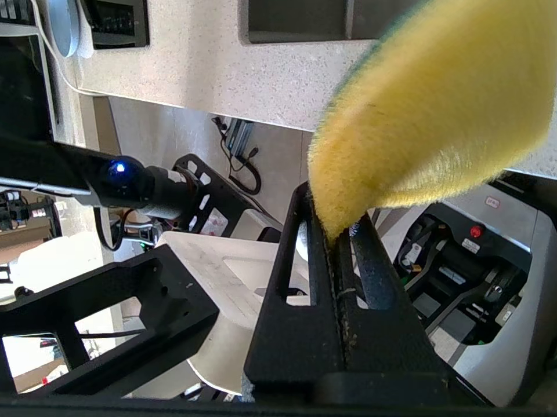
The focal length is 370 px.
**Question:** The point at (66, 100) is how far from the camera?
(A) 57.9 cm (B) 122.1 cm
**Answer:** B

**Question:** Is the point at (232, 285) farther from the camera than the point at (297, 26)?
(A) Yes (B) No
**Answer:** B

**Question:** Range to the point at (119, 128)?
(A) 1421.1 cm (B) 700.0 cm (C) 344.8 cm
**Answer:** C

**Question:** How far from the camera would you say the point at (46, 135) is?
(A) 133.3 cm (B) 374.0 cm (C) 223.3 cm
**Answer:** A

